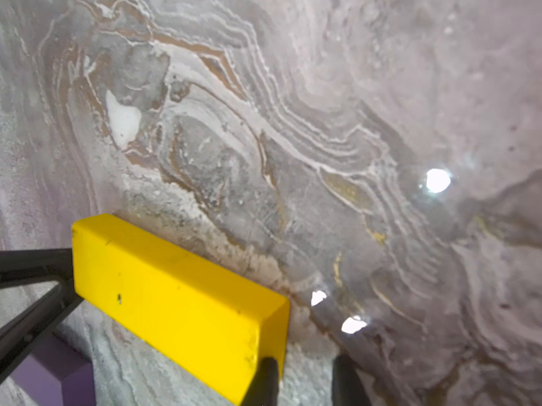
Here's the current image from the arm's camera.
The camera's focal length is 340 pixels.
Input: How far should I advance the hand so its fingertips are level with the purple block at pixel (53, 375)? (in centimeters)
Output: approx. 4.4 cm
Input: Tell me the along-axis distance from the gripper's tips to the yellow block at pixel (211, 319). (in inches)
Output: approx. 0.3 in
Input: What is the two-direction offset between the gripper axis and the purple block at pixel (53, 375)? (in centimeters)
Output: 12.0 cm left and 6.2 cm down
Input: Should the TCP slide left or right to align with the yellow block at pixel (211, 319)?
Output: left
